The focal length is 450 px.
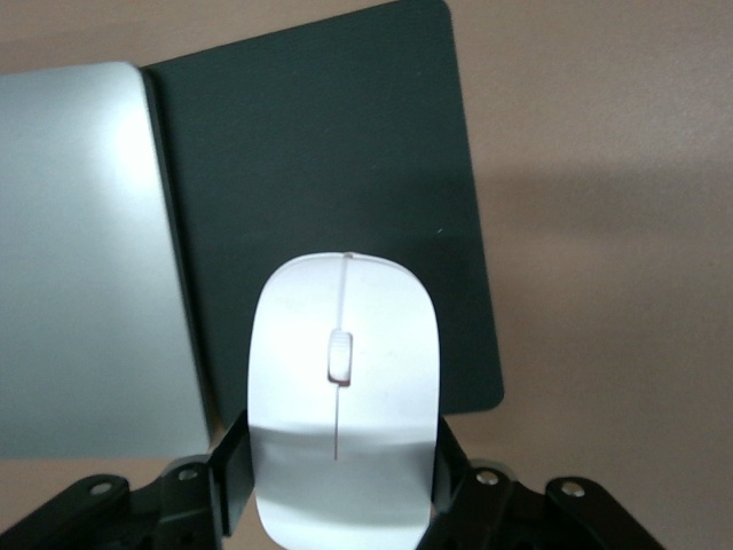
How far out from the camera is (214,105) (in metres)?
0.217

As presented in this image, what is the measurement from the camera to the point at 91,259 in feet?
0.749

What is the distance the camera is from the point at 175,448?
9.96 inches

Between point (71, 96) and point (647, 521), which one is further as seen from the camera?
point (647, 521)

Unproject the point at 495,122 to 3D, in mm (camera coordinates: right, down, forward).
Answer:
(59, -75, 209)

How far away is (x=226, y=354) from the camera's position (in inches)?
9.74

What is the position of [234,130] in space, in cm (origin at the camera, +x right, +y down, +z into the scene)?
(-6.7, -7.4, 21.8)

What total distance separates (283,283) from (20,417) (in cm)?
23.7

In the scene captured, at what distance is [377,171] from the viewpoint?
216mm

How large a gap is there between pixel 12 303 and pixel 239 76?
0.174 m

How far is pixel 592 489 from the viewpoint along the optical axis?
0.106 m

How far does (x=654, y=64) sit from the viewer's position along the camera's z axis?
198mm

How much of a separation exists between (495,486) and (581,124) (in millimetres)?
171

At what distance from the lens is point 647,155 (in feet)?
0.680

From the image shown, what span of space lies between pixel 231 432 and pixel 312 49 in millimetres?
171

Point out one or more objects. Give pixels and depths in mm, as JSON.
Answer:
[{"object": "mouse", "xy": [344, 390], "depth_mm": 123}, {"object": "laptop", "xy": [80, 251], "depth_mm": 228}]

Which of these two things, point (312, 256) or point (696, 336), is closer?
point (312, 256)

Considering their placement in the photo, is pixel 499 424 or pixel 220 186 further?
pixel 499 424
